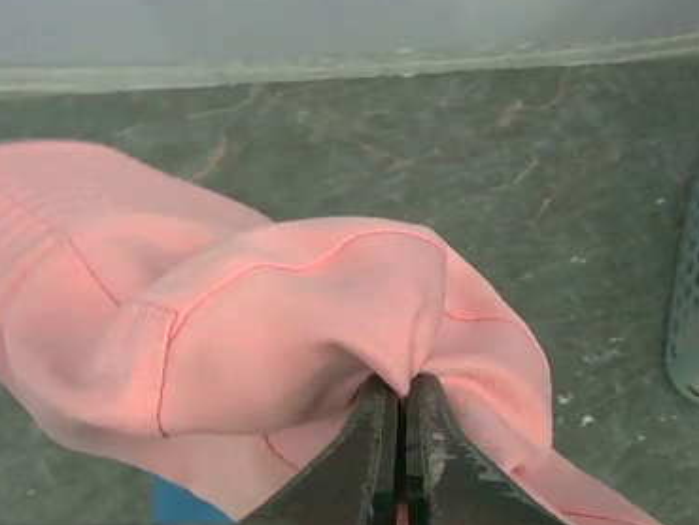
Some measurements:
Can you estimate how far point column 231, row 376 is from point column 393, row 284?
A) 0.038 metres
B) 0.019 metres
A)
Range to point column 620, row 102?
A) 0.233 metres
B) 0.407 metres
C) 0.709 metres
C)
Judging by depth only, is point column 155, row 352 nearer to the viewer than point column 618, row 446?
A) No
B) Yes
B)
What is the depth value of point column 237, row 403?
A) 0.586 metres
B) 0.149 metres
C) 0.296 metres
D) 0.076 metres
B)
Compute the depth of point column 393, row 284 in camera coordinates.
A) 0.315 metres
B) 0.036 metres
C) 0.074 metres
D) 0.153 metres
D)
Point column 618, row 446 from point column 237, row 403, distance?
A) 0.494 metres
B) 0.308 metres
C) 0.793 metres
A)
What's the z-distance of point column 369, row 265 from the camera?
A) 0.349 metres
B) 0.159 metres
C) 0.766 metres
B)
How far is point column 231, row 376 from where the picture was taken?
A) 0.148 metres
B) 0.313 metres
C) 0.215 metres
A)
